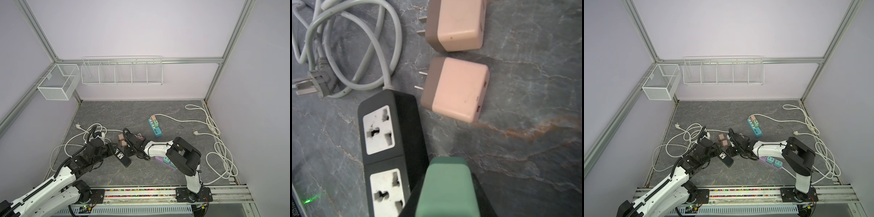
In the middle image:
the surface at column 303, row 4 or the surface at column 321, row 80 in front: surface at column 321, row 80
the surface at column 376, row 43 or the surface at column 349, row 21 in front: surface at column 376, row 43
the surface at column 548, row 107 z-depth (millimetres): 87
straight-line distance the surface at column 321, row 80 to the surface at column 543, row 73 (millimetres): 251
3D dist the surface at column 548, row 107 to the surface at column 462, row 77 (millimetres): 64
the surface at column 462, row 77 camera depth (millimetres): 92
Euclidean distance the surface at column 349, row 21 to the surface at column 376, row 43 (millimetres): 107
